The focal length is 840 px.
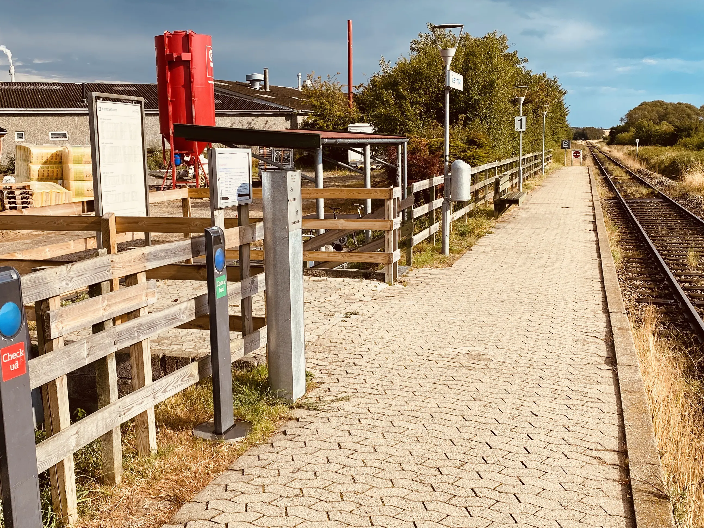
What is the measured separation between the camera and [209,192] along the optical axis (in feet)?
24.8

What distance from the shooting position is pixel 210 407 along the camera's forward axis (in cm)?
595

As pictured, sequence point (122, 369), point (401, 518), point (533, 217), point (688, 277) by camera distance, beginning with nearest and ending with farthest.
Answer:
point (401, 518) < point (122, 369) < point (688, 277) < point (533, 217)

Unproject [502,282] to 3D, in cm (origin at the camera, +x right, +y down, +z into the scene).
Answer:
(211, 27, 1196)

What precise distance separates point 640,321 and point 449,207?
16.3 feet

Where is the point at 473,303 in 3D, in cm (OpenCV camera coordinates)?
(148, 49, 1038)

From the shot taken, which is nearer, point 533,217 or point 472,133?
point 533,217

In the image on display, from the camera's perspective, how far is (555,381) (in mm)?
6937

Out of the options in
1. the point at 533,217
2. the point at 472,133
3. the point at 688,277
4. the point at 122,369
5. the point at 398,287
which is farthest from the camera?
the point at 472,133

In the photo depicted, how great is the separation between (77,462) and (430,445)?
218cm

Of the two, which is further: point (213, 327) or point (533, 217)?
point (533, 217)

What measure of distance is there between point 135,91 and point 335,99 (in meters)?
21.3

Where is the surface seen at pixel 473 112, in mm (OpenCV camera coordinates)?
(4678, -5826, 32924)

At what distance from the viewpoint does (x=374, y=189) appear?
1103 cm

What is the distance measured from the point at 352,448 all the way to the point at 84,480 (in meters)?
1.64

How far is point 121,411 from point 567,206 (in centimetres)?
2259

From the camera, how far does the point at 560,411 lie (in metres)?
6.14

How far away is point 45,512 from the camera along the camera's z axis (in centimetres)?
418

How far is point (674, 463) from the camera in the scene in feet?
17.2

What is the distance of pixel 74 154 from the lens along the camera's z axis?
31.2m

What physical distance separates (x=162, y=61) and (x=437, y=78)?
546 inches

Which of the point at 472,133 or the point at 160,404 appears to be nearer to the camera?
the point at 160,404

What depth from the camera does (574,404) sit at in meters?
6.32
